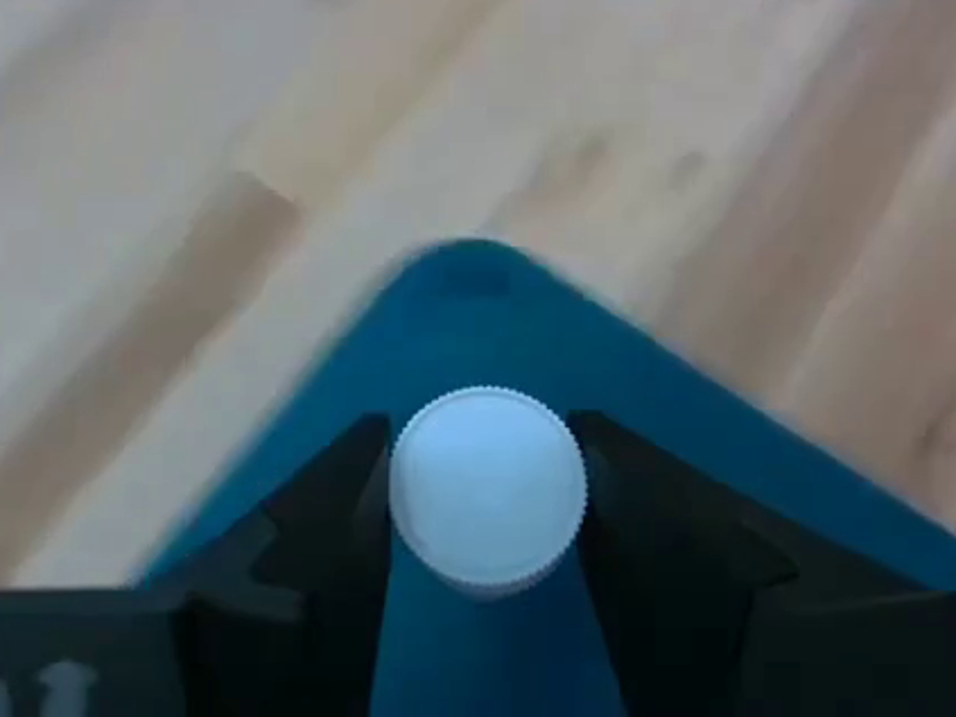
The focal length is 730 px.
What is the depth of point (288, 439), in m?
0.124
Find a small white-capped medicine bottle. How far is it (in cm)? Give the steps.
Position in the image: (487, 485)
Edge pixels: (403, 432), (570, 544)
Size in pixels = √((570 − 403)² + (544 − 432)²) = 201 px
Physical size ≈ 2.4 cm
Depth = focal length × physical size / size in pixels = 730 × 2.4 / 201 = 8.7 cm
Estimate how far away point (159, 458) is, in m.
0.199
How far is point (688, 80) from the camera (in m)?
0.220
